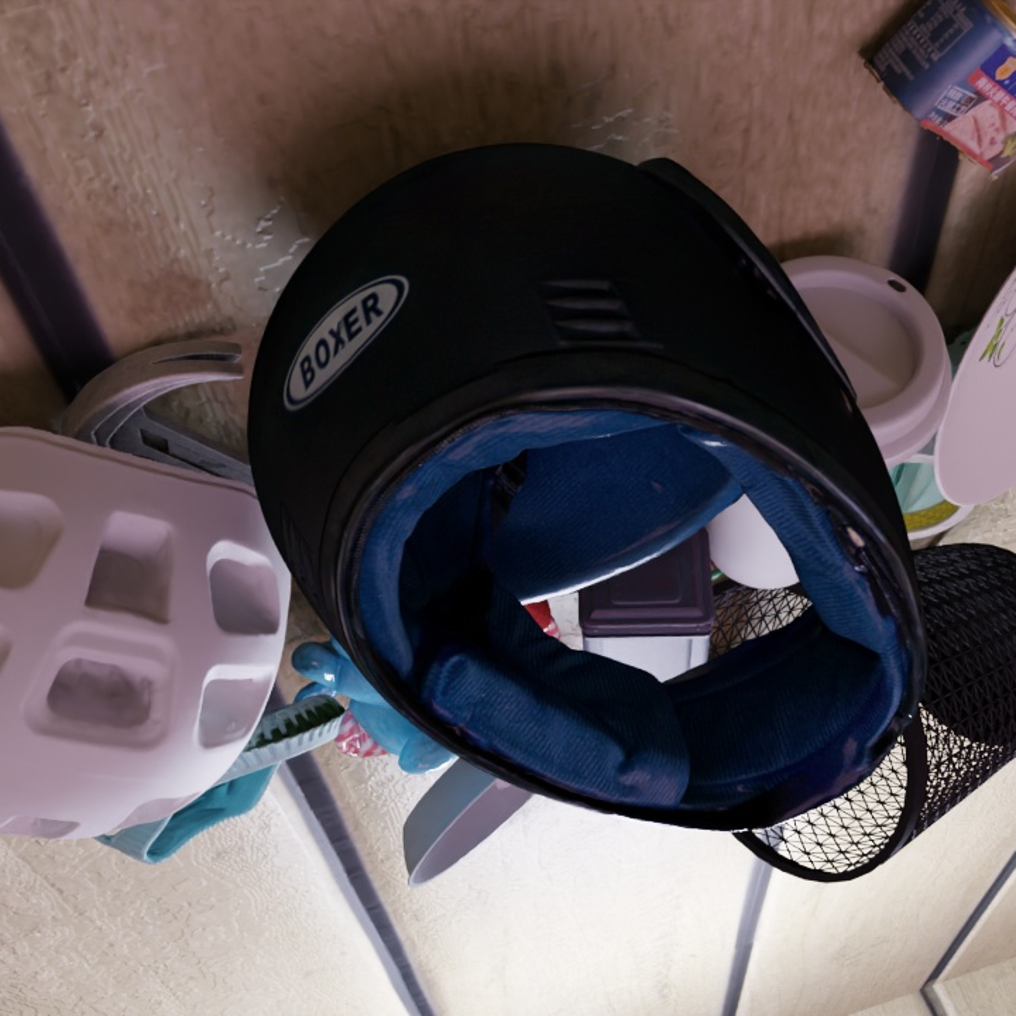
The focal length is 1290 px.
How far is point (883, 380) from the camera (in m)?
0.702
